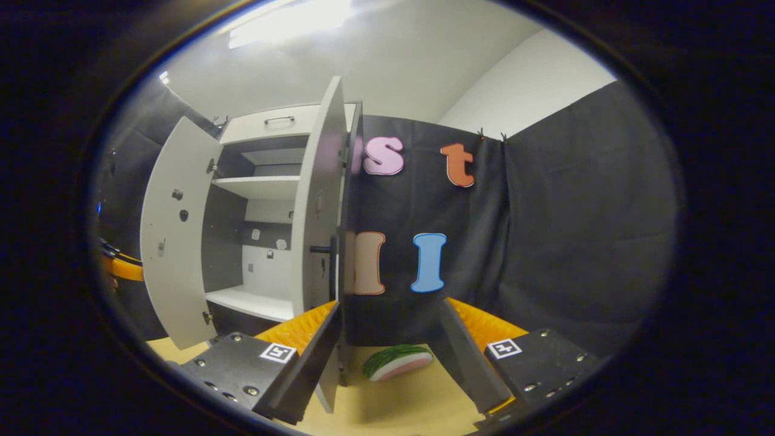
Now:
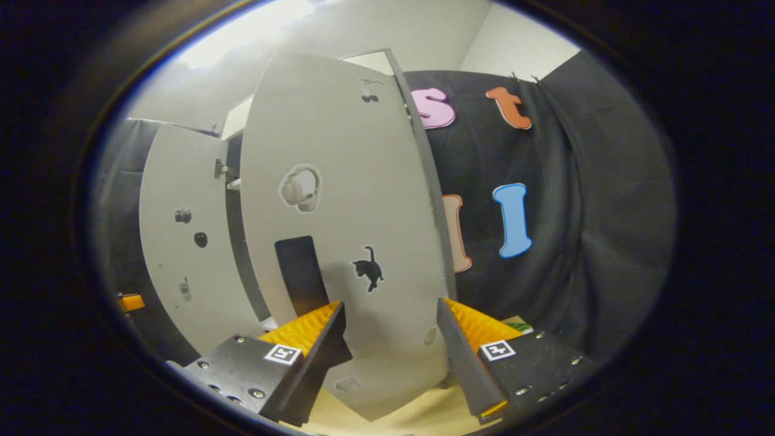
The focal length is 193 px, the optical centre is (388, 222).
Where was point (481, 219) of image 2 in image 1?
[399, 256]
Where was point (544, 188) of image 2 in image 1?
[466, 241]
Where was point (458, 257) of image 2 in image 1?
[371, 283]
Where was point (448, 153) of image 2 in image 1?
[385, 198]
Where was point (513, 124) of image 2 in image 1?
[454, 181]
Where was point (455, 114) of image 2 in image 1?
[403, 165]
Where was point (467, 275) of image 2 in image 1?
[377, 299]
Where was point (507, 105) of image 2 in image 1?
[457, 162]
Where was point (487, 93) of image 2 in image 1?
[441, 149]
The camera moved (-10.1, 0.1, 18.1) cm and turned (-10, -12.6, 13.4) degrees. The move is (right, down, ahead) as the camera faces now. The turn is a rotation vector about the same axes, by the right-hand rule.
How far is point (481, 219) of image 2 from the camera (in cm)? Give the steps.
Match in image 1: (399, 256)
Lens distortion: too large to triangulate
Estimated depth ≈ 70.9 cm
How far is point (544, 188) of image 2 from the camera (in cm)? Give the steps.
Match in image 1: (466, 241)
Lens distortion: too large to triangulate
Estimated depth ≈ 65.1 cm
